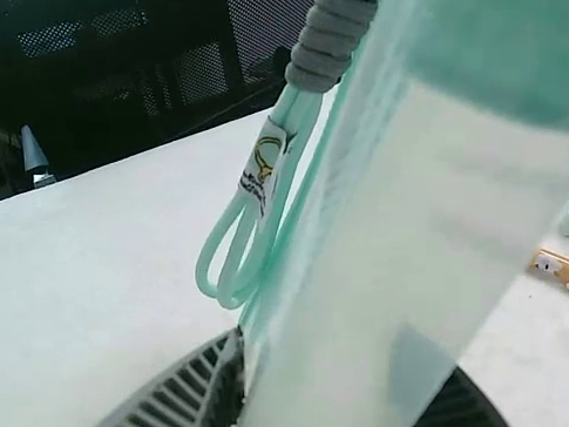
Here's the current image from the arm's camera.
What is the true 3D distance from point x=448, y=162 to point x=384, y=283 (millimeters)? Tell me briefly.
It's about 21 mm.
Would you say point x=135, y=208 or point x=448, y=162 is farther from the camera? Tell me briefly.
It would be point x=135, y=208.
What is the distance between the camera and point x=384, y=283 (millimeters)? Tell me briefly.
It's roughly 82 mm from the lens.
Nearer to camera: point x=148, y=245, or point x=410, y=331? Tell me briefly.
The closer one is point x=410, y=331.
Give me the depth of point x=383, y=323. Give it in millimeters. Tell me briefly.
Approximately 84 mm.
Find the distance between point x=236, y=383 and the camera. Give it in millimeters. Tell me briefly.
The camera is 112 mm from point x=236, y=383.
